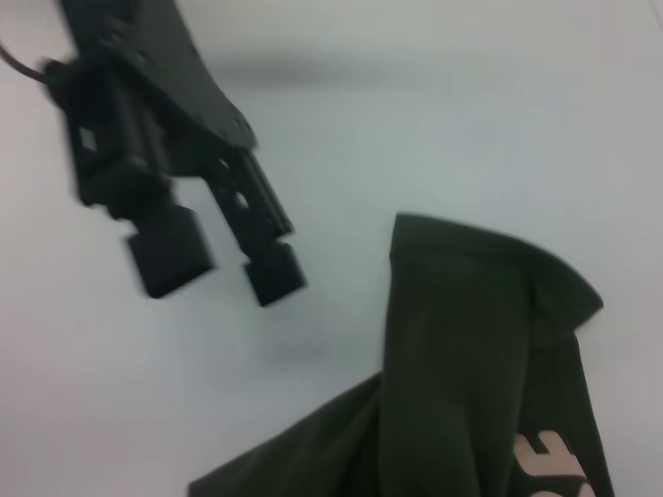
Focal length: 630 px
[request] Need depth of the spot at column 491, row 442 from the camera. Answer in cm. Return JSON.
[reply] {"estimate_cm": 36.2}
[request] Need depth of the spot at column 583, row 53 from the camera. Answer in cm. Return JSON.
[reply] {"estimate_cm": 55.4}
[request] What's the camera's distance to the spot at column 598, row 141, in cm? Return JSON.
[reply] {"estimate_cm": 51.2}
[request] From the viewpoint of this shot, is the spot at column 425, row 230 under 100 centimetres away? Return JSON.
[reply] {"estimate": true}
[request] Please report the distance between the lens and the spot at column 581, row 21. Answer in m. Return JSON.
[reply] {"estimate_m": 0.573}
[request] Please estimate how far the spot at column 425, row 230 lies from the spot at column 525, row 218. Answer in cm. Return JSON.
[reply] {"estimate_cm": 8.5}
